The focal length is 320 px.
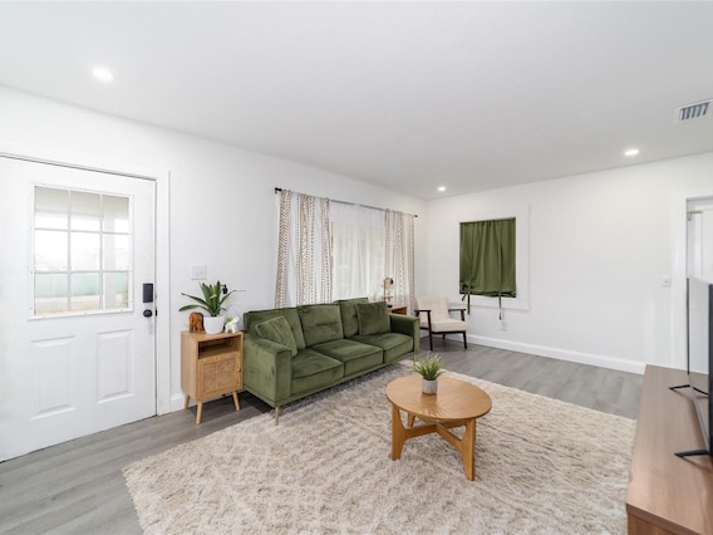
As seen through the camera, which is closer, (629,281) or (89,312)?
(89,312)

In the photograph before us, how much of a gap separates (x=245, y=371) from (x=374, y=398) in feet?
4.22

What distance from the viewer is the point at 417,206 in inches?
229

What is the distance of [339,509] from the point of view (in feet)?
5.76

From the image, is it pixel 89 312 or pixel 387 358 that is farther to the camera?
pixel 387 358

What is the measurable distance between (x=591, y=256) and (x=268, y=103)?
4.44 metres

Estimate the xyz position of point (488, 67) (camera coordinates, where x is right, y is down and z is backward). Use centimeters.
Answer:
(84, -127, -202)

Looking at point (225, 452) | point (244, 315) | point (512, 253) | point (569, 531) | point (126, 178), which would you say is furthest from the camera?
point (512, 253)

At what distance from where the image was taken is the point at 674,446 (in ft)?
3.78

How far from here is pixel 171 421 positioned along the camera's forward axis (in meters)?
2.76

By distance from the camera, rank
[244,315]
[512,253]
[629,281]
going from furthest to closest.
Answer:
[512,253] → [629,281] → [244,315]

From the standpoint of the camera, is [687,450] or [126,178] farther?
[126,178]

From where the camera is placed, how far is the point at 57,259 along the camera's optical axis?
7.94ft

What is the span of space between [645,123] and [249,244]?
395 cm

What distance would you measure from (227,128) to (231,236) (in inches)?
41.6

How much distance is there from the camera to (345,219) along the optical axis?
4542 mm

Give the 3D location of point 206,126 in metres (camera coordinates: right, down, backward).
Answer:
(-1.37, -1.29, -2.87)

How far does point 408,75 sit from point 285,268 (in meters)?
2.44

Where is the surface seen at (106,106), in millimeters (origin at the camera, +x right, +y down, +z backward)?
(-1980, -1276, -2494)

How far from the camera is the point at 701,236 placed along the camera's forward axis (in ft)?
12.0

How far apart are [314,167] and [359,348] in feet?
7.71

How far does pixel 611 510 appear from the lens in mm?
1751

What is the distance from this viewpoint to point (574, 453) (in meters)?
2.26
